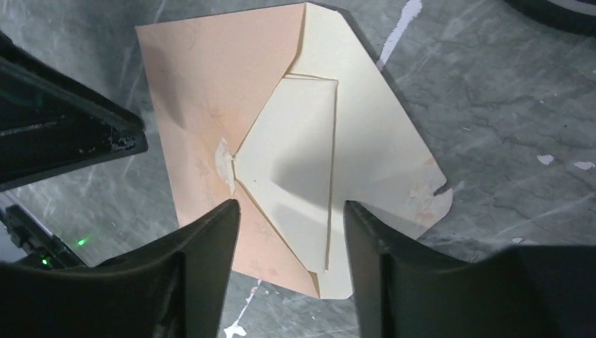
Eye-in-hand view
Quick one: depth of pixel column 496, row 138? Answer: 11.4 cm
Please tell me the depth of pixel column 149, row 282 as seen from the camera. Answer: 6.2 cm
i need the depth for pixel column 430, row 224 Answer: 13.9 cm
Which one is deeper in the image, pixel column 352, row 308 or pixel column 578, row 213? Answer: pixel column 352, row 308
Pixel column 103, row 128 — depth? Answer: 16.1 cm
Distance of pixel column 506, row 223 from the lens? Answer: 12.3 cm
